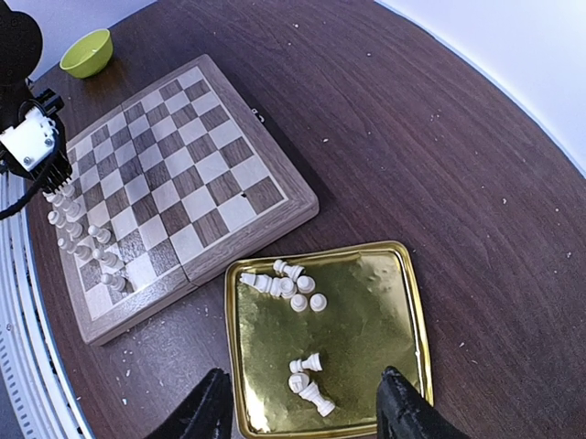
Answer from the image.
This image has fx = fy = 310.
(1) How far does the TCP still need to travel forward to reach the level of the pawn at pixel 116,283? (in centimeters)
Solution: 15.4 cm.
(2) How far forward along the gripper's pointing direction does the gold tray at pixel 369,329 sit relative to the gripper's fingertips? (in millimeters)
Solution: 142 mm.
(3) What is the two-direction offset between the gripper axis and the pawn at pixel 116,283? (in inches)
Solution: 7.1 in to the left / 3.1 in down.
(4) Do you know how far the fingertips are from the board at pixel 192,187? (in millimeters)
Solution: 257 mm.
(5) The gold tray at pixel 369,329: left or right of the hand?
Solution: Right.
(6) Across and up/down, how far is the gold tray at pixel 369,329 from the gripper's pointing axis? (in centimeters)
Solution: 6.4 cm to the right / 11.5 cm down.
